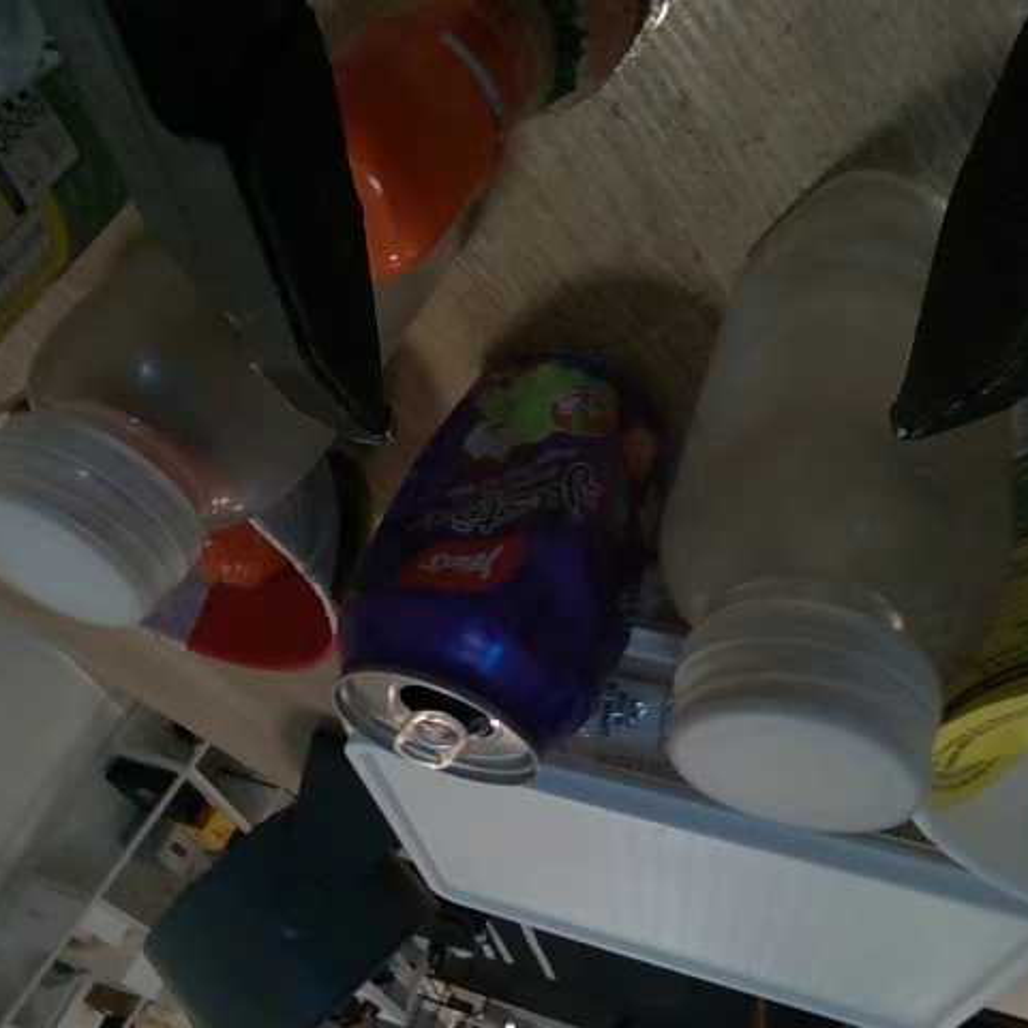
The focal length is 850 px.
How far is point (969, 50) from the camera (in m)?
0.16
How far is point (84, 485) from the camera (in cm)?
13.6
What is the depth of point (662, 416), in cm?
24.2
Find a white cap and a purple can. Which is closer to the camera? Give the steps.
White cap: pixel (804, 739), depth ~ 11.4 cm
Purple can: pixel (491, 560), depth ~ 18.2 cm
Depths: 11.4 < 18.2
Answer: white cap
